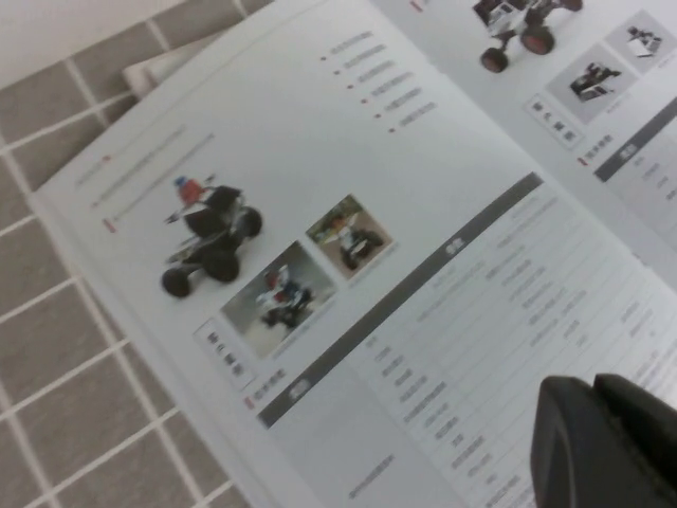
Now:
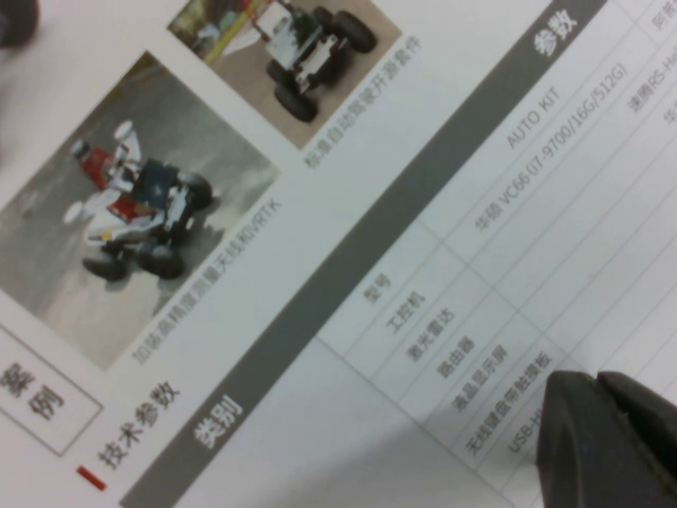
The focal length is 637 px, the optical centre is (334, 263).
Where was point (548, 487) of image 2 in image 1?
on the gripper
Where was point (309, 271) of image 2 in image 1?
[347, 330]
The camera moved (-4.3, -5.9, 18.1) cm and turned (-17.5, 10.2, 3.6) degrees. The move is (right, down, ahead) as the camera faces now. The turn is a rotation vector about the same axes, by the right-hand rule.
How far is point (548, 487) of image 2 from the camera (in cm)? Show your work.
In image 1: it moves with the camera, so can't triangulate
Estimated depth ~ 10.3 cm
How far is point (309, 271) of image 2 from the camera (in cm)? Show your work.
In image 1: (347, 330)
Lens distortion: small
Without the rotation = (347, 330) rotated by (17.5, -10.2, -3.6) degrees = (229, 135)
Disparity in y = 135 - 271 = -136 px
Pixels from centre = 135 - 263 = -128 px
Depth = (focal length * move down - pixels from centre * move ahead) / disparity = (637 * (-5.9) - (-128) * 18.1) / (-136) = (-3758.3 - (-2316.8)) / (-136) = -1441.5 / (-136) = 10.6 cm
